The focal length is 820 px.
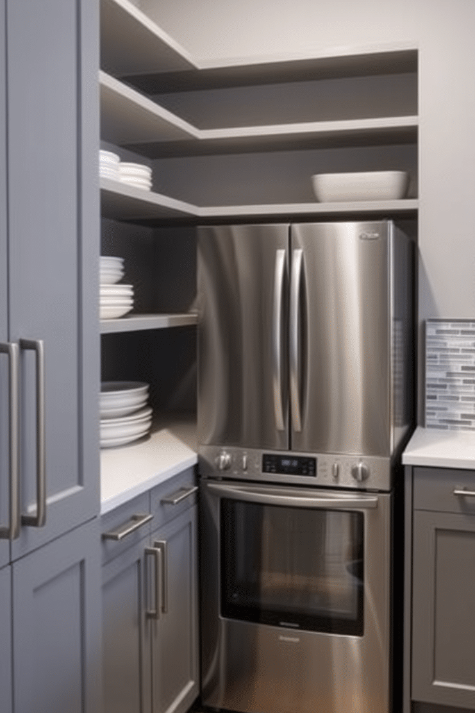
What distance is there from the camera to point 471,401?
9.81 ft

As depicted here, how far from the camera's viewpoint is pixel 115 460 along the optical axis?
2.44m

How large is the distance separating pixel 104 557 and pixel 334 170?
6.15ft

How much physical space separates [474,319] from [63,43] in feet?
6.20

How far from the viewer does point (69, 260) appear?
165cm

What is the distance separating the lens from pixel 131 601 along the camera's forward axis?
6.98ft

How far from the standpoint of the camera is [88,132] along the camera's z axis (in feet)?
5.70

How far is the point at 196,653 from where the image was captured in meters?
2.69

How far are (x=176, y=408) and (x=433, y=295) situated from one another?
45.4 inches

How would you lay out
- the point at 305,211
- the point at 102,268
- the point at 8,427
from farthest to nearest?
the point at 305,211 → the point at 102,268 → the point at 8,427

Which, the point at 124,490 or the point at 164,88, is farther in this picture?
the point at 164,88

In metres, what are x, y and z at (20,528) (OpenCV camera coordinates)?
(-0.38, 0.30, 1.43)

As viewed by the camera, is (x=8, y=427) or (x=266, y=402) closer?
(x=8, y=427)

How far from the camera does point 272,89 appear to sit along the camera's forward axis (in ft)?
10.6

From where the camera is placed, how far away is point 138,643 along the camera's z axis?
2195 millimetres

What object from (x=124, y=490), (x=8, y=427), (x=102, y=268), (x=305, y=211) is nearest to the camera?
(x=8, y=427)

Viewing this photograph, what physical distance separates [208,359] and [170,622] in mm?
811

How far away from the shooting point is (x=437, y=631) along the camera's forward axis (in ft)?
8.52

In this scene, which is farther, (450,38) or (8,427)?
(450,38)

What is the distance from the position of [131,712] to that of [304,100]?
2.28 metres

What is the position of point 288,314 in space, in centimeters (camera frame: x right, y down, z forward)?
(16, -13, 252)

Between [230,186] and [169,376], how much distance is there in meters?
0.82

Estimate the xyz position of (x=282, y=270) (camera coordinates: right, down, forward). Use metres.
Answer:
(0.14, -0.27, 2.51)
